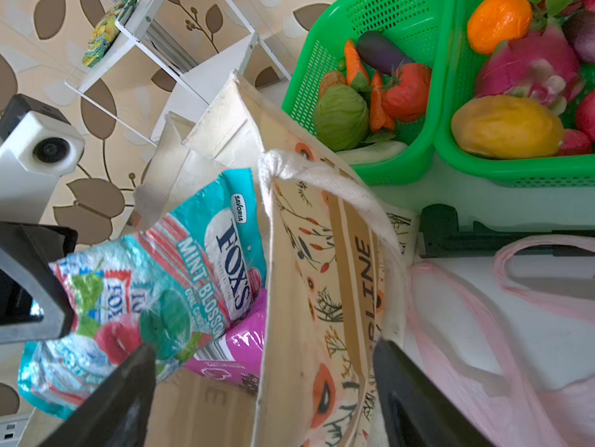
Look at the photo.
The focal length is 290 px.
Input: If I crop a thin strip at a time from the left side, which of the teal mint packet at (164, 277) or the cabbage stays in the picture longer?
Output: the cabbage
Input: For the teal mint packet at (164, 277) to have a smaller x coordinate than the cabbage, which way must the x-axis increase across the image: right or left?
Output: right
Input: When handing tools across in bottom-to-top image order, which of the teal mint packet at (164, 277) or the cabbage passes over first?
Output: the teal mint packet
